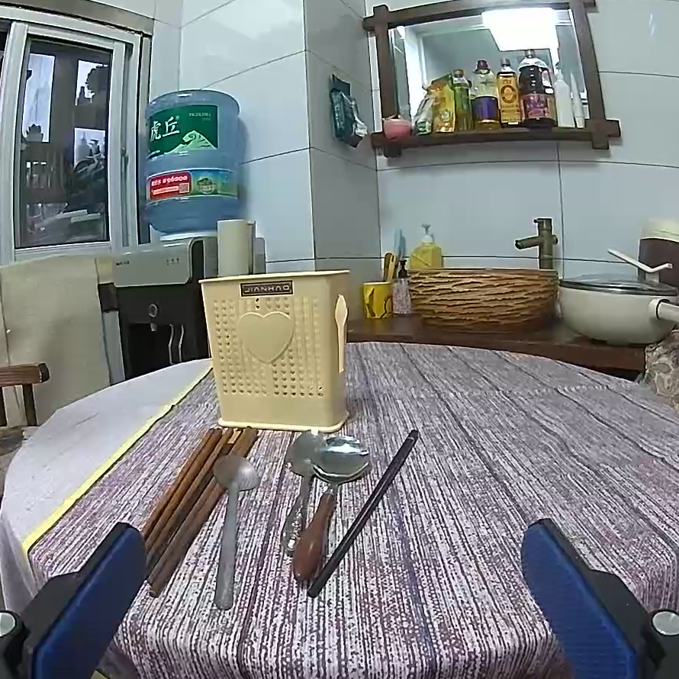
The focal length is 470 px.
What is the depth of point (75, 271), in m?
1.068
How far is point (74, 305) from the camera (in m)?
1.076
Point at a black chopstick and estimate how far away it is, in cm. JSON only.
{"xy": [406, 447], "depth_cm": 39.9}
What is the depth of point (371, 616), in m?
0.206
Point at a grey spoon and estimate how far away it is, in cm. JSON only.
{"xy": [236, 475], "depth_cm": 36.4}
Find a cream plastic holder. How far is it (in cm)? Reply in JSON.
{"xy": [275, 326], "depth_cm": 43.6}
